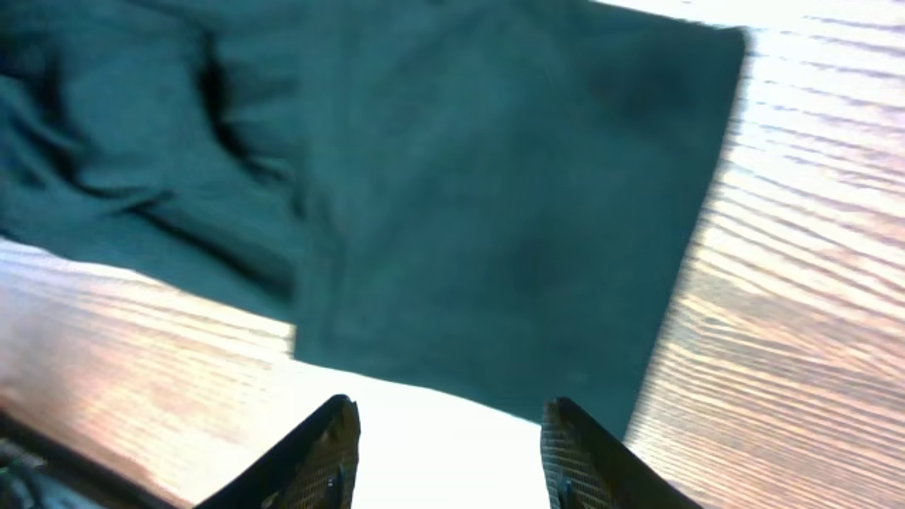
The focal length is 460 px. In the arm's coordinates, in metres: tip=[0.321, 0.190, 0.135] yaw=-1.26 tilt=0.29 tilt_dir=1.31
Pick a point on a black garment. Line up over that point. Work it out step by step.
Black garment: at (406, 171)
Going straight down, the gripper lands at: (520, 247)
Error right in the picture ≈ -0.060 m
Error up in the picture ≈ 0.035 m
Picture right, in the arm's axes = (cos(yaw), sin(yaw)) = (cos(-1.26), sin(-1.26)) = (0.306, -0.952)
Picture up, in the arm's axes = (-sin(yaw), cos(yaw)) = (0.952, 0.306)
Move = error right * picture right + error up * picture up = -0.060 * (0.306, -0.952) + 0.035 * (0.952, 0.306) = (0.015, 0.068) m
Goal = tip + move = (0.321, 0.190) + (0.015, 0.068) = (0.336, 0.258) m
Distance to move = sqrt(0.015^2 + 0.068^2) = 0.070 m
Lined up before the move (within 0.02 m)? 0.070 >= 0.02, so no
